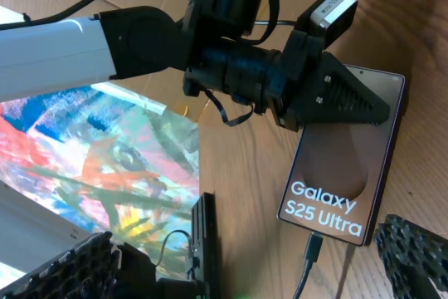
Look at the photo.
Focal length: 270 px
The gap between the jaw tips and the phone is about 18 cm.
